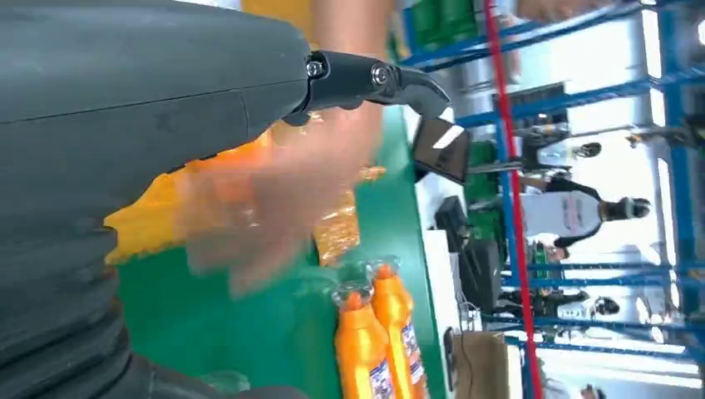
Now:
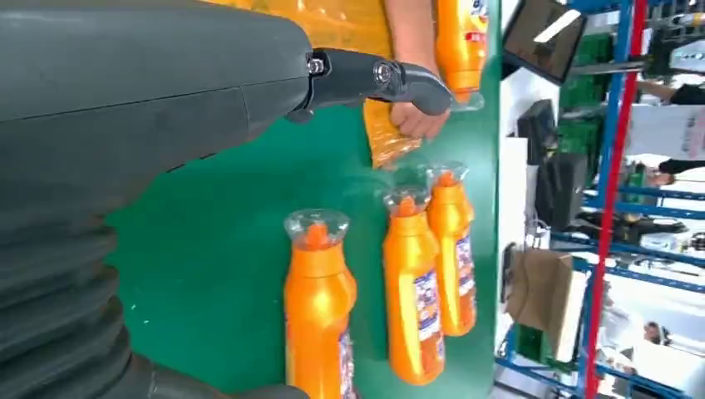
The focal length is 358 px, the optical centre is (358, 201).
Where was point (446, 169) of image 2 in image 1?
[382, 263]
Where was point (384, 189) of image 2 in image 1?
[331, 287]
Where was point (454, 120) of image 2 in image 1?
[382, 219]
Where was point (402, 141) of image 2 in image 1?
[343, 241]
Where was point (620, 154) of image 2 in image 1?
[522, 236]
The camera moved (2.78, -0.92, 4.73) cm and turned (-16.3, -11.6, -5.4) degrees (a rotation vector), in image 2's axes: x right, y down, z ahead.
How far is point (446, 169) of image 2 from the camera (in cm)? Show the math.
Match in image 1: (382, 263)
Lens distortion: small
Without the rotation = (382, 263) rotated by (16.3, 11.6, 5.4) degrees = (455, 166)
Parallax in x = 455 - 446 = 9 px, too small to triangulate
Estimated depth ~ 54.9 cm
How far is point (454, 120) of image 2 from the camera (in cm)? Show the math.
Match in image 1: (382, 219)
Lens distortion: small
Without the rotation = (382, 219) rotated by (16.3, 11.6, 5.4) degrees = (462, 120)
Parallax in x = 462 - 454 = 8 px, too small to triangulate
Estimated depth ~ 59.9 cm
